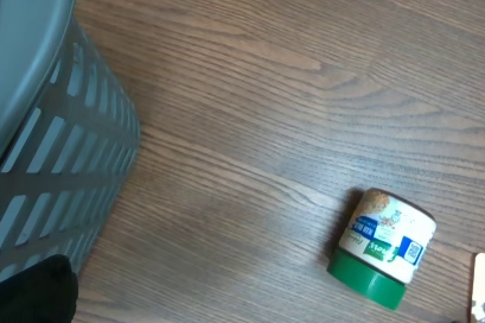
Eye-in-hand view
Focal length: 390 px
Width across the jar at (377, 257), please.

0.062 meters

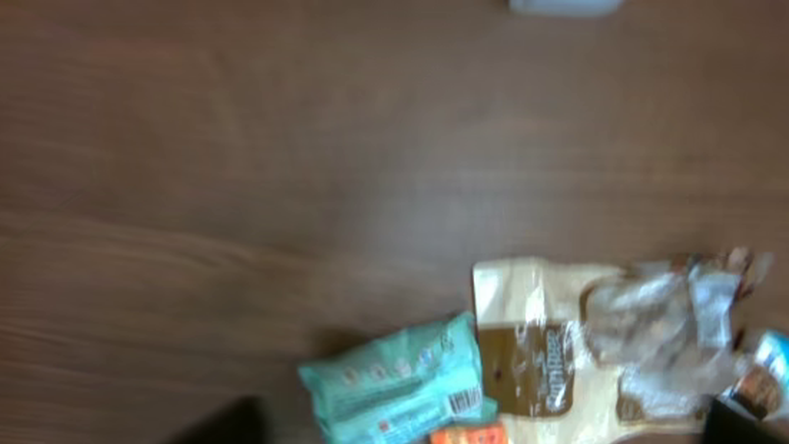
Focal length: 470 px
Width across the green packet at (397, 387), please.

0.068 meters

